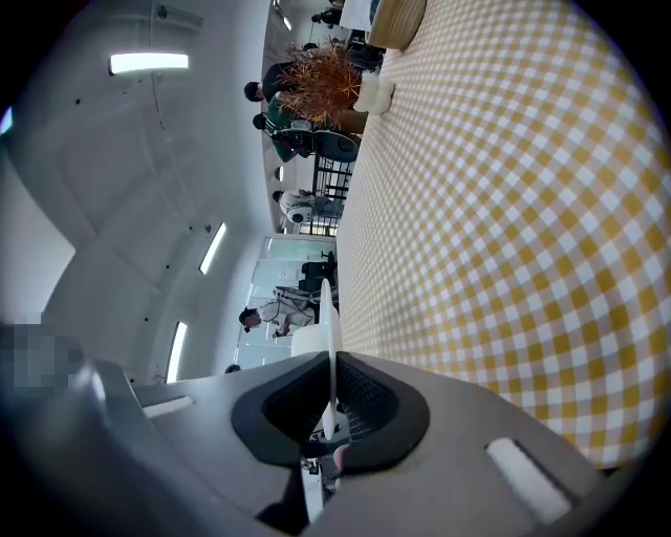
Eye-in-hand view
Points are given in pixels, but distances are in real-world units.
### How far apart, point to point, are pixel (200, 347) and pixel (222, 171)? No need to be exact.
4.0 m

### How far apart, point to point, are pixel (330, 209) and pixel (419, 325)? No need to be exact.
2.8 m

### How far apart, point to point, are pixel (229, 241) and pixel (441, 358)? No need to be exact.
5.2 m

### Find the distance between pixel (200, 347) and the camera. No need to be exact.
2.6 m

